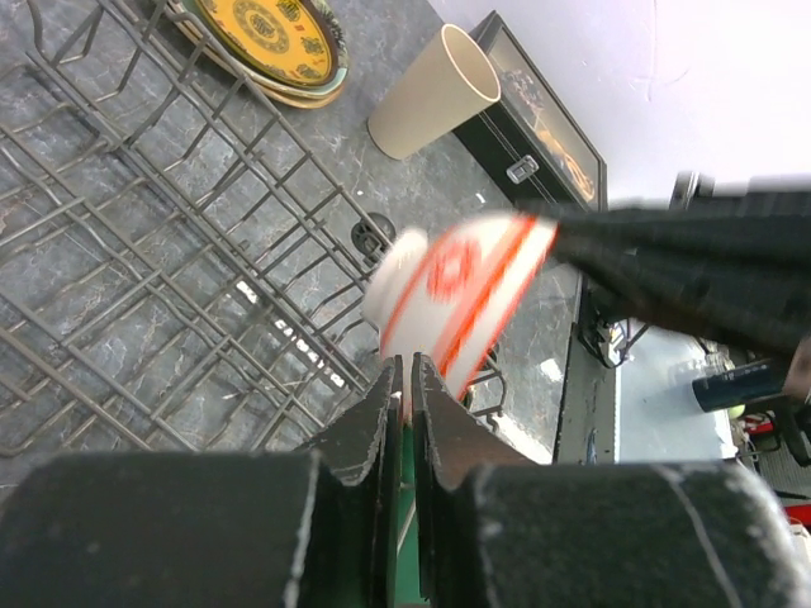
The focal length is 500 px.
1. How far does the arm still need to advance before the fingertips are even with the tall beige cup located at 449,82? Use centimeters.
37.6 cm
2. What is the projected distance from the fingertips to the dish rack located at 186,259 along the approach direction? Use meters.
0.157 m
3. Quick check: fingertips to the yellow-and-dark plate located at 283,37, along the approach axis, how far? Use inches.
16.0 in
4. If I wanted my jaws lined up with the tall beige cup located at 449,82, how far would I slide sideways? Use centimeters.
right: 3.6 cm
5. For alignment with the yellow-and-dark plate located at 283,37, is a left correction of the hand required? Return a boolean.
true
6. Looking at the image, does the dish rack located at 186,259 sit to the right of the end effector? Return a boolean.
false
